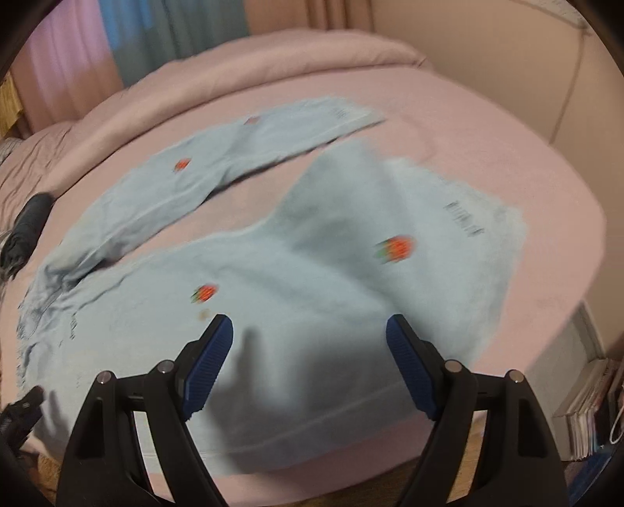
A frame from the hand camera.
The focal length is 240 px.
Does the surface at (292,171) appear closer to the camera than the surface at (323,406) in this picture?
No

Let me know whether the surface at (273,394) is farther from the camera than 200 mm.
No

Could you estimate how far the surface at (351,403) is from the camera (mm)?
114

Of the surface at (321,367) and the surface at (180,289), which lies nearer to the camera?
surface at (321,367)

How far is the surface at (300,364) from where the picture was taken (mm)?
131

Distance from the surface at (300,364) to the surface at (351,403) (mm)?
39

